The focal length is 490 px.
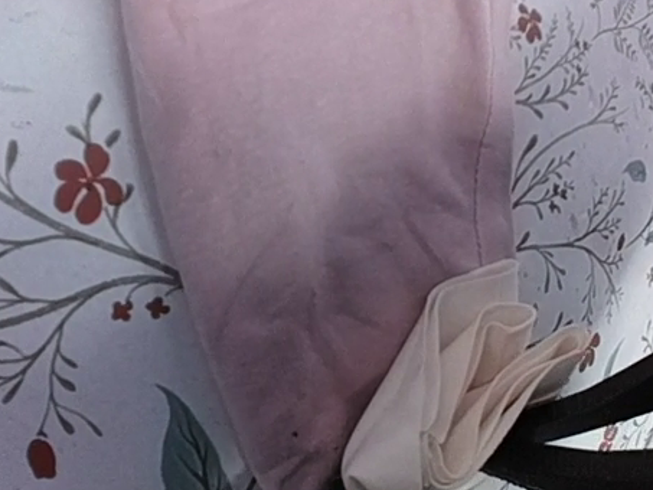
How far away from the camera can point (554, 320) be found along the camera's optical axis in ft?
0.504

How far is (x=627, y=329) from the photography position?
0.627 ft

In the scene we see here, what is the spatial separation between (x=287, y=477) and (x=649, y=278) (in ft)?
0.648

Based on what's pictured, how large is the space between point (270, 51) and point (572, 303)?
0.441ft

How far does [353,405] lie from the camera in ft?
0.339

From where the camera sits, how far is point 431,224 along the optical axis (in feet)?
0.368

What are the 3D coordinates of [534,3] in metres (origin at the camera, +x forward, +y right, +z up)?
(0.139, 0.067, 0.080)

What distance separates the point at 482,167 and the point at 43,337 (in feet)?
0.351

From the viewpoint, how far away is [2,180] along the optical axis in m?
0.069

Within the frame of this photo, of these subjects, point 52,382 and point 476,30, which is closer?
point 52,382

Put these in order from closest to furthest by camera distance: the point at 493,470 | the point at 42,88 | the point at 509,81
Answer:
the point at 42,88 → the point at 493,470 → the point at 509,81

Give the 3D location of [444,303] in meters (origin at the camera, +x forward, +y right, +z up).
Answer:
(0.110, 0.027, -0.013)

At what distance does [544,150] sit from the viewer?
0.471 ft

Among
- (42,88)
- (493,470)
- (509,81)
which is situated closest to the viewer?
(42,88)

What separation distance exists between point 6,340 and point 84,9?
0.191 feet

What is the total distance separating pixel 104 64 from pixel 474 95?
0.088 m

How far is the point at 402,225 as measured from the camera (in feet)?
0.355

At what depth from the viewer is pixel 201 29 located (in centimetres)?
8.2

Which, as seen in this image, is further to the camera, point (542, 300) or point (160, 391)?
point (542, 300)

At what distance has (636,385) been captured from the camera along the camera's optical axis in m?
0.107

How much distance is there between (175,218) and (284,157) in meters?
0.024

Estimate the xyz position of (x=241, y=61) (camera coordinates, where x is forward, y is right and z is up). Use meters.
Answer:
(0.087, -0.016, 0.034)
